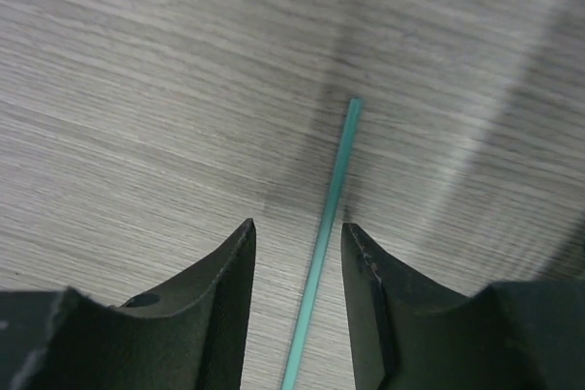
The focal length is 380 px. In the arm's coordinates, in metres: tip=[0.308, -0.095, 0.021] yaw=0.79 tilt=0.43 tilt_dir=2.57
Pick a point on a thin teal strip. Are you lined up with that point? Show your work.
Thin teal strip: pixel (310, 292)
Where the gripper would land: (303, 216)
Offset right in the image ≈ 0.003 m
Offset up in the image ≈ -0.040 m
Image right, in the arm's axes = (cos(yaw), sin(yaw)) = (cos(0.79), sin(0.79)) = (0.704, 0.710)
Image up, in the arm's axes = (-sin(yaw), cos(yaw)) = (-0.710, 0.704)
Move = offset right × image right + offset up × image up = 0.003 × (0.704, 0.710) + (-0.040) × (-0.710, 0.704) = (0.031, -0.026) m
New position = tip + move = (0.308, -0.095) + (0.031, -0.026) = (0.339, -0.121) m
Length of the move = √(0.031² + (-0.026)²) = 0.040 m
Lined up (within 0.02 m)? 0.040 ≥ 0.02, so no
